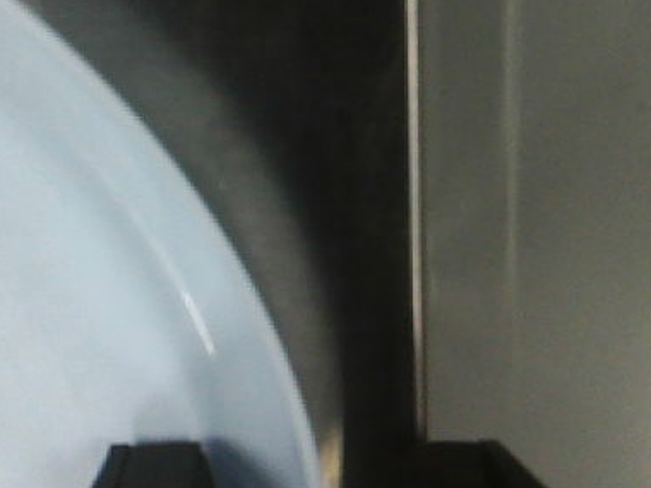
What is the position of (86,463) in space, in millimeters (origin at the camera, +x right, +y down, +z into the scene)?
(-33, 30, 115)

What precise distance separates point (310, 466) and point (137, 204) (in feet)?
0.130

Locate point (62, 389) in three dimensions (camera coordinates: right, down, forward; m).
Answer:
(-0.035, 0.020, 0.113)

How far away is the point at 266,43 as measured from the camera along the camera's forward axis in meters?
0.102

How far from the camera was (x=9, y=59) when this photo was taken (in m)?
0.101

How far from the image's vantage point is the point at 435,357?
4.49 inches

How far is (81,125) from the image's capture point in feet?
0.340

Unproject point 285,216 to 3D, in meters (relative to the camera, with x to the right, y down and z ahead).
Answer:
(-0.005, -0.003, 0.108)

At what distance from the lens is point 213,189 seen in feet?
0.350

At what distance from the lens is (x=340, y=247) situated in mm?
108

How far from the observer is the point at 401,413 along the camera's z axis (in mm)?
113

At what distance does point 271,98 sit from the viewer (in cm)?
10.4

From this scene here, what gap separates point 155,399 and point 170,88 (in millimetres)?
41

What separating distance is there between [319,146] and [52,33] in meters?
0.035

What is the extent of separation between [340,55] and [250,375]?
0.041 metres

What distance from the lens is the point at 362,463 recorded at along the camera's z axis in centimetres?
11.4

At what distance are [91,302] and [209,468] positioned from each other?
0.088ft
